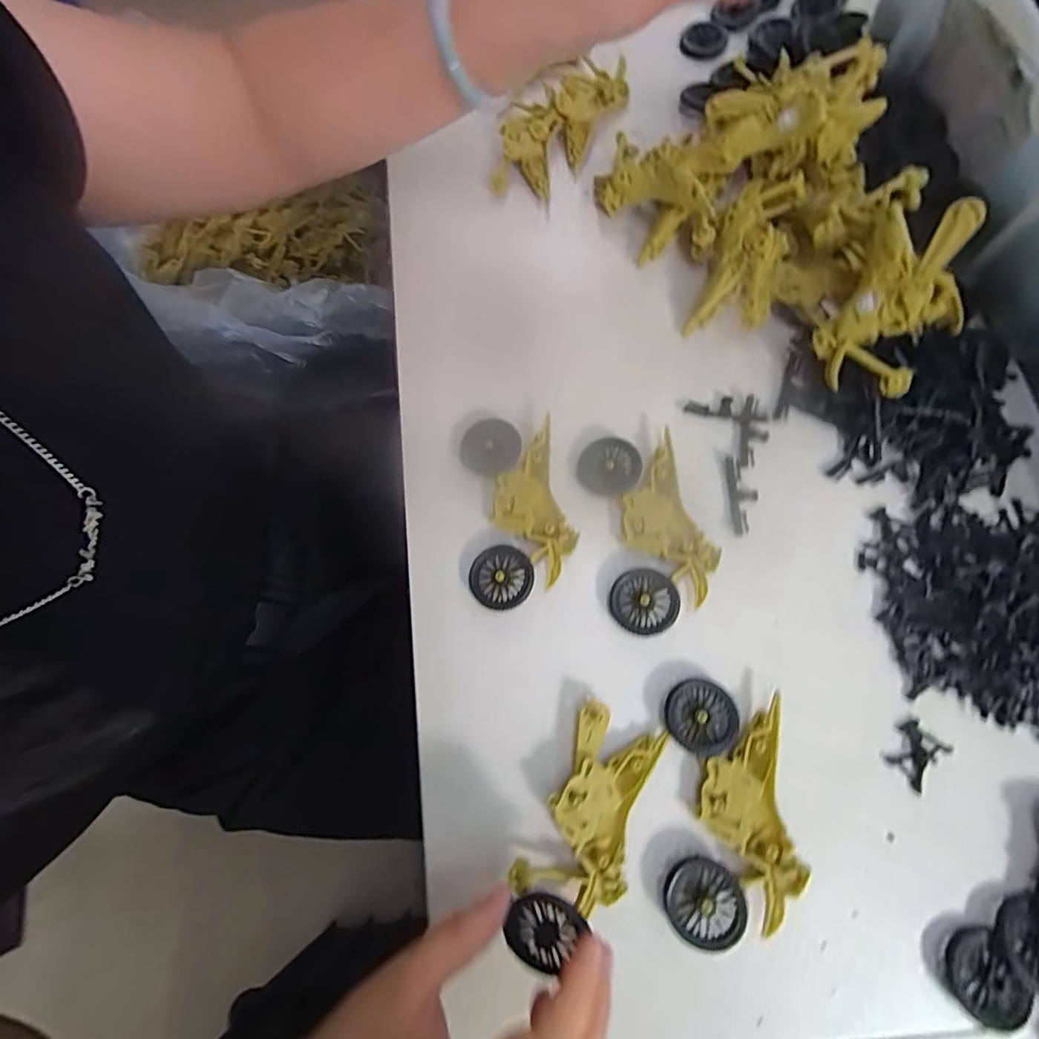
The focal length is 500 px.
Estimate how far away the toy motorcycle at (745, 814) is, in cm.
25.4
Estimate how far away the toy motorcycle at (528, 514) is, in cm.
30.5
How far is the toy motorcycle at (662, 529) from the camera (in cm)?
29.5
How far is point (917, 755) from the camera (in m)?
0.257
